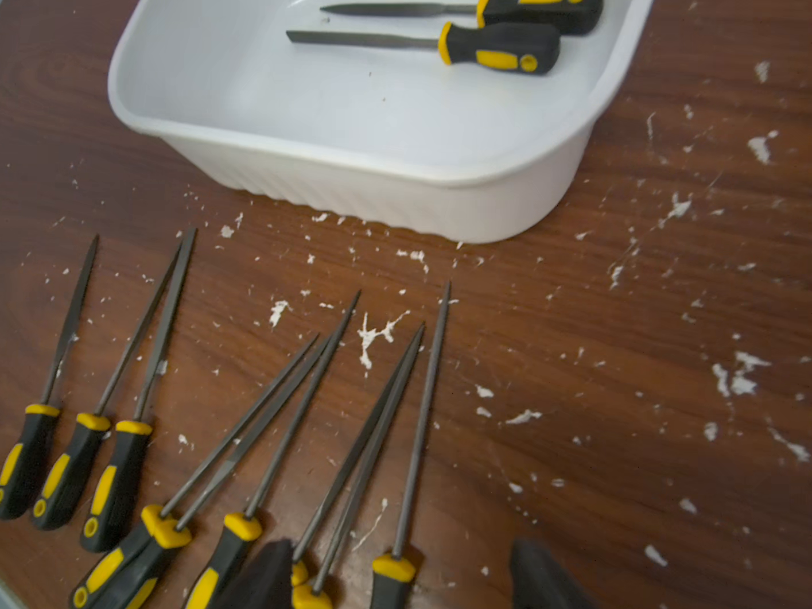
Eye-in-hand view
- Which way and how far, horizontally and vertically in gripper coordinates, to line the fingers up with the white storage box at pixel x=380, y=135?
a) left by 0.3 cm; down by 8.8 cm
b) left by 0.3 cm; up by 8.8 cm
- b)
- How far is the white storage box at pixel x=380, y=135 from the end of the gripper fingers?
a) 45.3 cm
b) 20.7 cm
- b)
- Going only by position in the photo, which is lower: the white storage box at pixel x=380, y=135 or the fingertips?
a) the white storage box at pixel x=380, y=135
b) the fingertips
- b)
